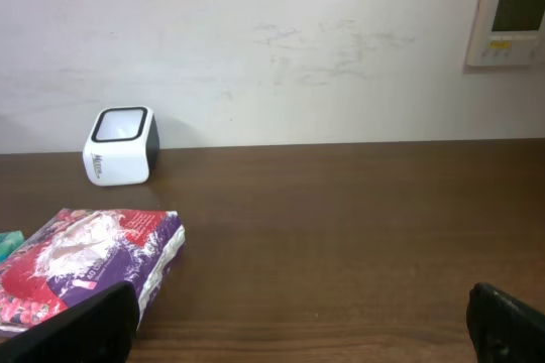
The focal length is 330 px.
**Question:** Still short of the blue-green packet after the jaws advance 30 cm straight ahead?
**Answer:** no

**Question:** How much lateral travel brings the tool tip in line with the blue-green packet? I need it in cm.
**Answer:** left 27.6

